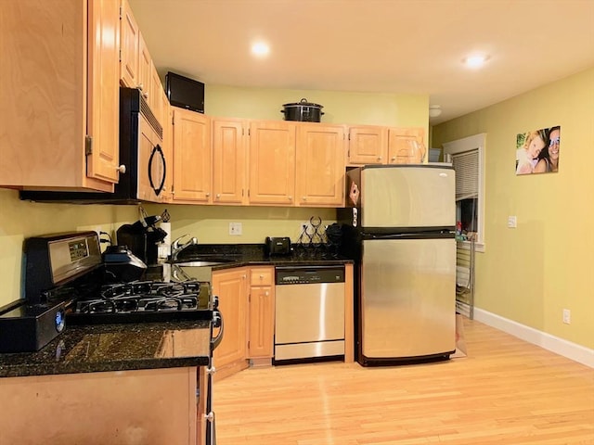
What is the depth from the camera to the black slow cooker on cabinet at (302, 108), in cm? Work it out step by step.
Opposite edges: (280, 110), (324, 113)
Physical size across the view ≈ 38.8 cm
Size in pixels = √((324 - 280)² + (113 - 110)²) = 44 px
Focal length ≈ 400 px
Distance from the camera = focal length · physical size / size in pixels = 400 · 38.8 / 44 = 352.7 cm
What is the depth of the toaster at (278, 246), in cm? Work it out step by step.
Opposite edges: (265, 246), (291, 246)
Physical size across the view ≈ 23.3 cm
Size in pixels = 291 - 265 = 26 px
Distance from the camera = focal length · physical size / size in pixels = 400 · 23.3 / 26 = 358.5 cm
